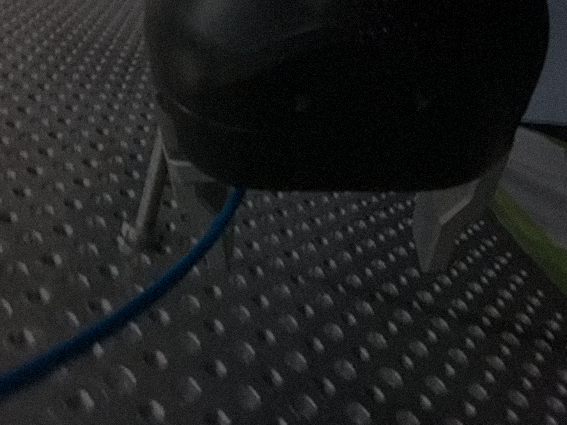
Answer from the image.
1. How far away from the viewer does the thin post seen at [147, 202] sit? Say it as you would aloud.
two hundred nineteen millimetres
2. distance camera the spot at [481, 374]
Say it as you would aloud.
two hundred twenty-eight millimetres
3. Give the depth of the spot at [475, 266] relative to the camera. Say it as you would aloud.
three hundred nineteen millimetres
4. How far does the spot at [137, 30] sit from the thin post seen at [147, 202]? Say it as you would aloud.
three hundred thirty-four millimetres
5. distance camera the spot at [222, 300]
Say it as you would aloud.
two hundred ten millimetres
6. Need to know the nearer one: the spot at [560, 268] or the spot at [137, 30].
the spot at [560, 268]
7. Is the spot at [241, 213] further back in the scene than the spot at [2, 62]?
no
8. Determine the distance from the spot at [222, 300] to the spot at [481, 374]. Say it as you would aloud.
one hundred fifteen millimetres
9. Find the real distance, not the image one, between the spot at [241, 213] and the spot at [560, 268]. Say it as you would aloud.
two hundred thirty-two millimetres
